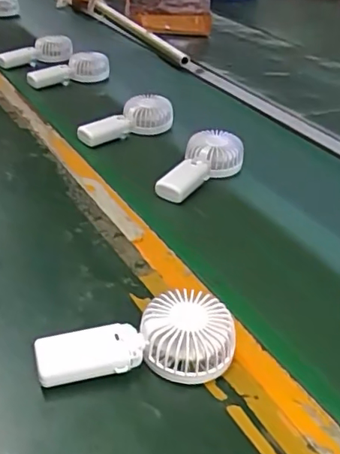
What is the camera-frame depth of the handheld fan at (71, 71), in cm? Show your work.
Opposite edges: (27, 74), (109, 65)
Physical size across the line of sight: about 17.8 cm
Size in pixels = sqrt((109 - 27)^2 + (74 - 65)^2) = 82 px
Focal length: about 520 px
Depth = focal length * physical size / size in pixels = 520 * 17.8 / 82 = 112.9 cm
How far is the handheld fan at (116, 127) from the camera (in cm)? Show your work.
Opposite edges: (77, 129), (173, 110)
Physical size across the line of sight: about 17.3 cm
Size in pixels = sqrt((173 - 77)^2 + (129 - 110)^2) = 98 px
Depth = focal length * physical size / size in pixels = 520 * 17.3 / 98 = 91.8 cm
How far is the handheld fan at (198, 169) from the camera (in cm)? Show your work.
Opposite edges: (154, 189), (242, 143)
Physical size across the line of sight: about 15.2 cm
Size in pixels = sqrt((242 - 154)^2 + (189 - 143)^2) = 99 px
Depth = focal length * physical size / size in pixels = 520 * 15.2 / 99 = 79.8 cm
